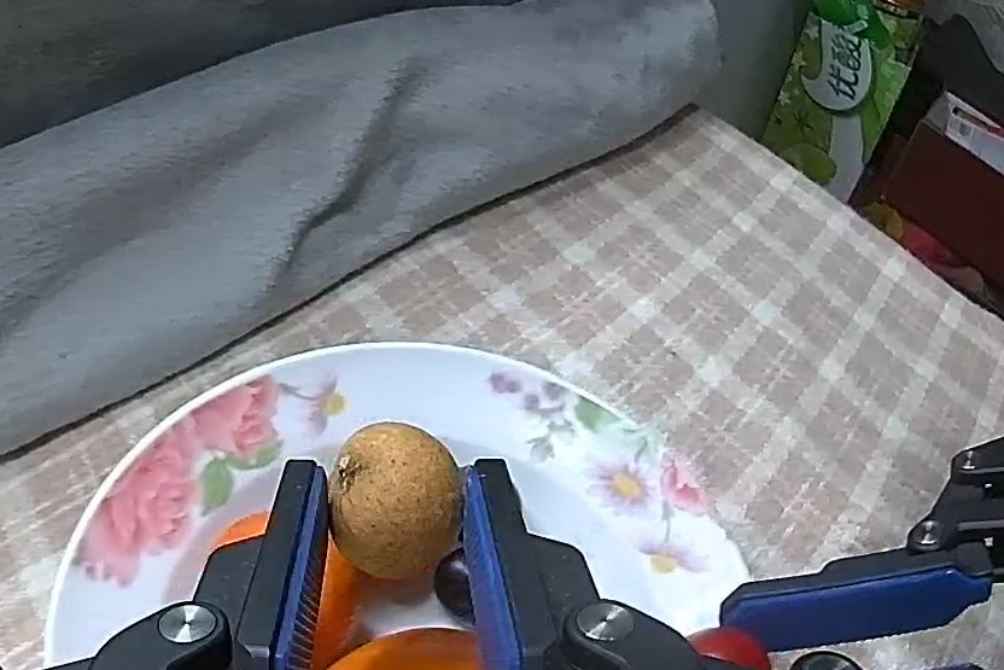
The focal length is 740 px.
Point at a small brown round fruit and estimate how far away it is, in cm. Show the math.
Position in the image: (393, 478)
Opposite edges: (395, 423), (395, 578)
Size in the image = 578 - 423 = 155 px
Actual size: about 2.7 cm
Depth = focal length * actual size / size in the image = 740 * 2.7 / 155 = 12.9 cm
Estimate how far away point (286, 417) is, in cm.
20.9
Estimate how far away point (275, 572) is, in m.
0.089
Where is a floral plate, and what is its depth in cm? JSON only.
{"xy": [601, 483], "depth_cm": 20.4}
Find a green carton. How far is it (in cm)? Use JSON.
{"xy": [848, 69], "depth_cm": 59.1}
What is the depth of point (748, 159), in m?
0.373
